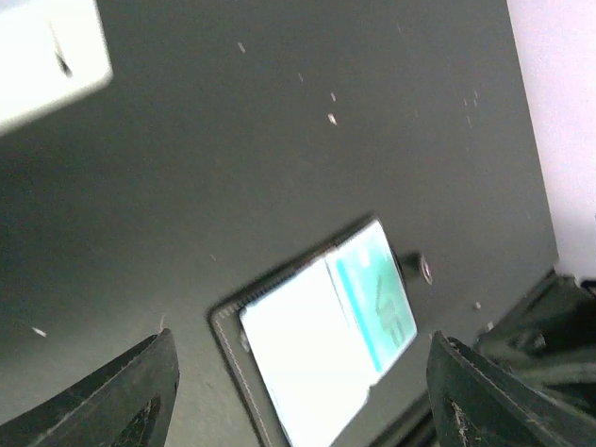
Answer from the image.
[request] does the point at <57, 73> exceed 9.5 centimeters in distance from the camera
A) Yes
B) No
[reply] A) Yes
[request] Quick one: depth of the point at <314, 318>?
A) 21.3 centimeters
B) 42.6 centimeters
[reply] A) 21.3 centimeters
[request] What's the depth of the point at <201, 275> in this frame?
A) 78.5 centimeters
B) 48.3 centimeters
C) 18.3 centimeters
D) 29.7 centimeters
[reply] C) 18.3 centimeters
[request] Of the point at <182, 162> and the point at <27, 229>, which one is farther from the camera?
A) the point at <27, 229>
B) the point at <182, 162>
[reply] B) the point at <182, 162>
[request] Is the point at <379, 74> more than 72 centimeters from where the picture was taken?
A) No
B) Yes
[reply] A) No
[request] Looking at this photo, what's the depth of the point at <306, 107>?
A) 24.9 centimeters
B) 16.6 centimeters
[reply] A) 24.9 centimeters
